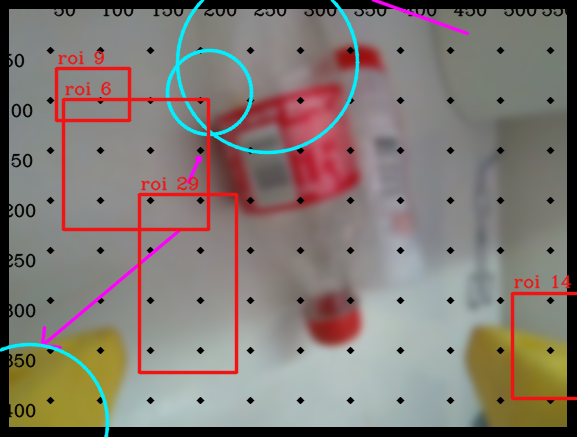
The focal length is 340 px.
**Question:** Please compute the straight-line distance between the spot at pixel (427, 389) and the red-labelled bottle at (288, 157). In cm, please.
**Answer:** approx. 33.2 centimetres

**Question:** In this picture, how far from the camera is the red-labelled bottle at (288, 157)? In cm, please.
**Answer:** approx. 13.7 centimetres

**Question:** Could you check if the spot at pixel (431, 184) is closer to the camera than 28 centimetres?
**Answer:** no

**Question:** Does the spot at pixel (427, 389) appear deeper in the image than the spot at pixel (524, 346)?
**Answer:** yes

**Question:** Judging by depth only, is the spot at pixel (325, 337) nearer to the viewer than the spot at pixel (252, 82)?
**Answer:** no

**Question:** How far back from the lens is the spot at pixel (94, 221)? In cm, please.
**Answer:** approx. 13.2 centimetres

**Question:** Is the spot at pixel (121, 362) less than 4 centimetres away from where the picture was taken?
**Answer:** no

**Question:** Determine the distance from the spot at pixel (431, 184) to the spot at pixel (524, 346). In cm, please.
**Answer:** approx. 32.0 centimetres

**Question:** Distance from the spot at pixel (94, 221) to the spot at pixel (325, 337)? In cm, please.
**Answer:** approx. 12.2 centimetres

